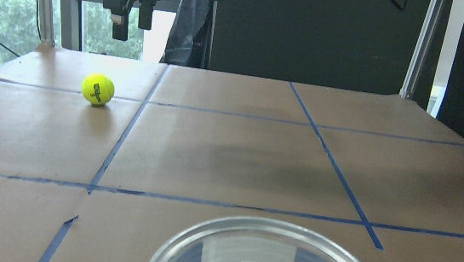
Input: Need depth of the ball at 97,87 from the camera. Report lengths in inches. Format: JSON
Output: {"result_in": 32.5}
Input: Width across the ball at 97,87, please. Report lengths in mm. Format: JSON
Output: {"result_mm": 64}
